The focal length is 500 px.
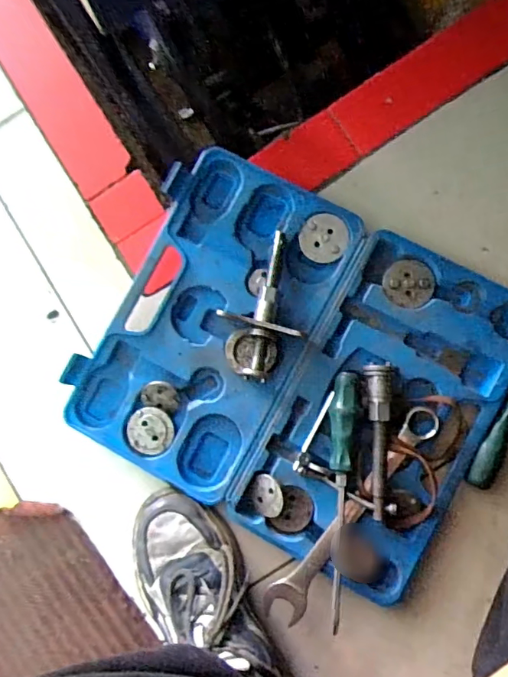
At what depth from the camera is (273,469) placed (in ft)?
1.677

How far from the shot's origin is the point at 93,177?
577 millimetres

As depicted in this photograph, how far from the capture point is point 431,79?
55.8 cm

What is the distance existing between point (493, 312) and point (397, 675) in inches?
15.17

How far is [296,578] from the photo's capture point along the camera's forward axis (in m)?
0.494

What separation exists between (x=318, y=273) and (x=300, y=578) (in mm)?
313

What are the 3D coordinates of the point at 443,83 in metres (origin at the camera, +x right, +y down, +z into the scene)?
(0.215, -0.289, 0.561)

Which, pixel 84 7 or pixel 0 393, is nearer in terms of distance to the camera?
pixel 0 393

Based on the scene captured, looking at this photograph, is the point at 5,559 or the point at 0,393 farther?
the point at 0,393

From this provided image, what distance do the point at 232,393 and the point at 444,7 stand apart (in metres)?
0.717

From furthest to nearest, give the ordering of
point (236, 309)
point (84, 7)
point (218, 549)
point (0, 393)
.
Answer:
point (84, 7) → point (0, 393) → point (236, 309) → point (218, 549)

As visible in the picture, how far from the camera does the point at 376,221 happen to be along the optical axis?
1.858 feet

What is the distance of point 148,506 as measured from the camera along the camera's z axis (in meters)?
0.504

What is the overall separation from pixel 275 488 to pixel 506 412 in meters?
0.247

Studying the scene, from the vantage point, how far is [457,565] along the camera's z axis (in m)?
0.518

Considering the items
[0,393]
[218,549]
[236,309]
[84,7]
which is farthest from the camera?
[84,7]

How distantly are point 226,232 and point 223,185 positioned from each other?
5.3 cm

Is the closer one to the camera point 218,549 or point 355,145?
point 218,549

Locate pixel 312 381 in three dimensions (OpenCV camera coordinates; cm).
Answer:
(6.1, 4.5, 51.8)

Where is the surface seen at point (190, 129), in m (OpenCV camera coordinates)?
(-0.115, -0.378, 0.895)

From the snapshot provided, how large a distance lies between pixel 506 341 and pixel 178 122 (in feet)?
2.220

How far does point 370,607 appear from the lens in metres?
0.523

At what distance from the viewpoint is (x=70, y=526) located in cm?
53.3
